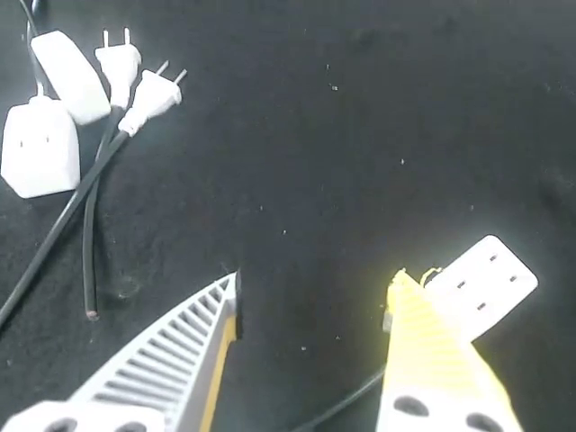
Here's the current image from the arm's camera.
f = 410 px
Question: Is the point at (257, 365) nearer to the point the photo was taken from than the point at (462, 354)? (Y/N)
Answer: N

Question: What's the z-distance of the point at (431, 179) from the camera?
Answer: 23.5 cm

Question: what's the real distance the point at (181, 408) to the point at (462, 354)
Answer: 5.7 cm

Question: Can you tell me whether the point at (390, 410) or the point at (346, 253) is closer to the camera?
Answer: the point at (390, 410)

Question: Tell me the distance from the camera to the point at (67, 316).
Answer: 18.4 cm

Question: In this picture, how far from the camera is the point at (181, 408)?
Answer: 7.6 cm

